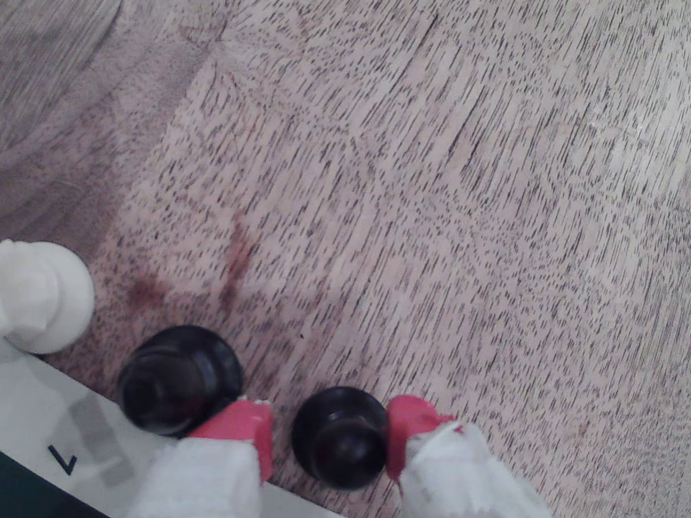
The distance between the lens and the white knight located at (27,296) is 4.2 in.
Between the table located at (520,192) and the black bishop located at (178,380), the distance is 3.0 in.
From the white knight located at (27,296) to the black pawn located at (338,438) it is 2.2 in.
